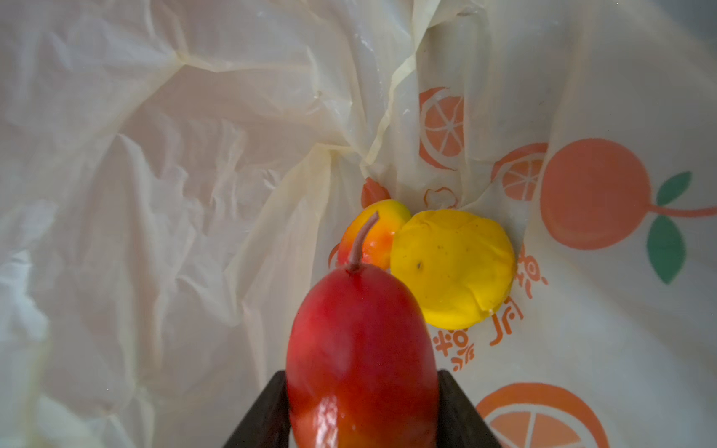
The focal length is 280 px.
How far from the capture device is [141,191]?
159 mm

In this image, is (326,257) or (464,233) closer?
(464,233)

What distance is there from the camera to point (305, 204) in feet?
0.855

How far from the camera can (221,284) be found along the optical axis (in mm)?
188

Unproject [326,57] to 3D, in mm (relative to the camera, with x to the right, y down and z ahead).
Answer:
(-22, -106, 194)

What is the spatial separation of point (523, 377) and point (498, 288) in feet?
0.137

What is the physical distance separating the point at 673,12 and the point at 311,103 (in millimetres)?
194

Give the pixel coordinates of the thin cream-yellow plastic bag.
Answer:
[169, 153]

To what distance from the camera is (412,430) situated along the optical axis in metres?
0.070

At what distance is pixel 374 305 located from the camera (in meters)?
0.077

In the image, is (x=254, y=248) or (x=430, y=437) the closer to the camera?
(x=430, y=437)

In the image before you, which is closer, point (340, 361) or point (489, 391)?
point (340, 361)

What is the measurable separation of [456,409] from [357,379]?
2.9 cm

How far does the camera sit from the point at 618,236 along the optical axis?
0.343 feet

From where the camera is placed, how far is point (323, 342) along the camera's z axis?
2.89 inches

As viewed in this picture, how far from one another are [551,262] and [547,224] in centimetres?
1.7

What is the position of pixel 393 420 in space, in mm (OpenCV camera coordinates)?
(8, 44, 68)

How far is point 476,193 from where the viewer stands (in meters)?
0.207
